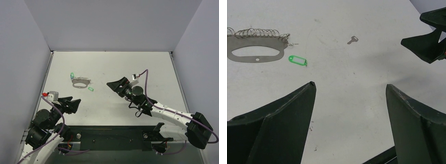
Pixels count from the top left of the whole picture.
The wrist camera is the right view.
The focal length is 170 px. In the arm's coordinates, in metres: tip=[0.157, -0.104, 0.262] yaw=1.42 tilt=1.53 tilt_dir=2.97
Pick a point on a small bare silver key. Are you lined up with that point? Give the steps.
Small bare silver key: at (352, 40)
Spot straight below the gripper: (302, 143)
Gap right in the image ≈ 0.101 m
Gap up in the image ≈ 0.339 m
Image right, in the arm's axes = (cos(yaw), sin(yaw)) = (cos(1.42), sin(1.42)) = (0.150, 0.989)
Image up, in the arm's axes = (-sin(yaw), cos(yaw)) = (-0.989, 0.150)
Move = gap right · image right + gap up · image up = 0.101 · (0.150, 0.989) + 0.339 · (-0.989, 0.150) = (-0.320, 0.151) m
New position = tip + move = (0.157, -0.104) + (-0.320, 0.151) = (-0.163, 0.047) m
Length of the move = √((-0.320)² + 0.151²) = 0.354 m
Lined up (within 0.02 m)? 0.354 ≥ 0.02, so no
